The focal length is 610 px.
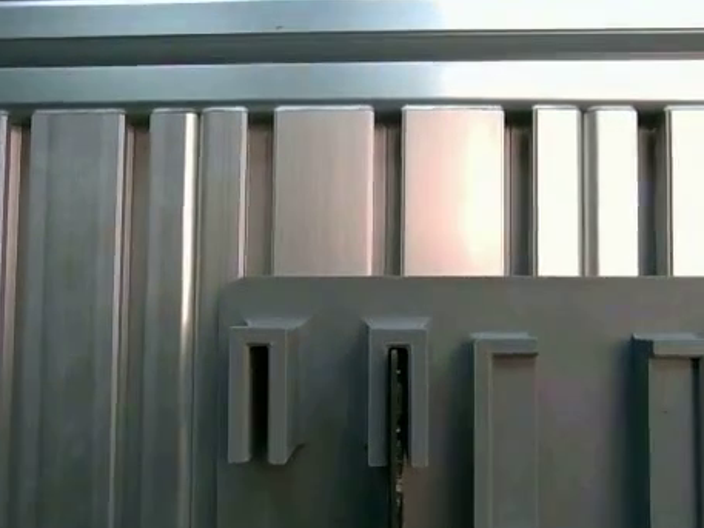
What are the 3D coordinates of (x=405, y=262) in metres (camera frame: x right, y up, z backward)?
(0.016, 0.000, -0.186)

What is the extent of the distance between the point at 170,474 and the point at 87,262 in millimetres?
71

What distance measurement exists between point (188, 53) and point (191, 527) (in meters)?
0.148

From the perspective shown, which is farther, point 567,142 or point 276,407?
point 567,142

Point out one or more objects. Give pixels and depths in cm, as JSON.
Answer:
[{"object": "ram", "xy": [398, 427], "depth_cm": 15.9}, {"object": "holder", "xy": [581, 314], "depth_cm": 17.8}]

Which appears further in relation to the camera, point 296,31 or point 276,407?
point 296,31

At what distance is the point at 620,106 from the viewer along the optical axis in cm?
19.0

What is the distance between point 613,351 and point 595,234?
35mm

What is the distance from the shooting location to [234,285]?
183mm

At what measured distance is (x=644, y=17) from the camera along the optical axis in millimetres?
191

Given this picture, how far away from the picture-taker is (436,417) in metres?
0.176

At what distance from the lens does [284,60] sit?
0.193 meters

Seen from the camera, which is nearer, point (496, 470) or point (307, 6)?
point (496, 470)

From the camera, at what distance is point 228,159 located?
19.0 cm

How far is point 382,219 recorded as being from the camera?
0.622 ft

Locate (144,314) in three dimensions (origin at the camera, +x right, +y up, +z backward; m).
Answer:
(-0.065, -0.016, -0.187)

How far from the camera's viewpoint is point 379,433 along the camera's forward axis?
160 millimetres
